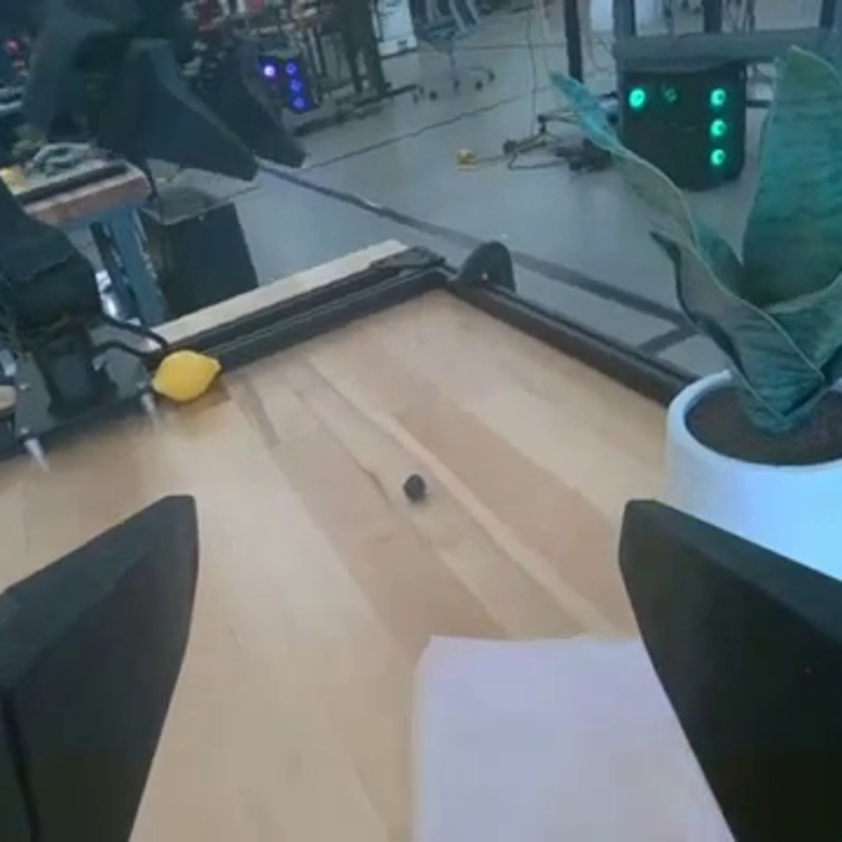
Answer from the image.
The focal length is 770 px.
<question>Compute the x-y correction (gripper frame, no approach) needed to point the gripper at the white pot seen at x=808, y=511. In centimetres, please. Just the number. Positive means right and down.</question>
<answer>[18, 9]</answer>
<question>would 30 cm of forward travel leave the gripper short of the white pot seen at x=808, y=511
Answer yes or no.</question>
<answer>No</answer>
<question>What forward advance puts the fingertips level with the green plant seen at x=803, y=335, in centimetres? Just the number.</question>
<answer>19</answer>
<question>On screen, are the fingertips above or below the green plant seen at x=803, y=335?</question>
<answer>Below</answer>
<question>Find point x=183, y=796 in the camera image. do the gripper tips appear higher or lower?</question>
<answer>Higher</answer>
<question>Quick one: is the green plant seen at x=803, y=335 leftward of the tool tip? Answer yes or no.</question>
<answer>No</answer>
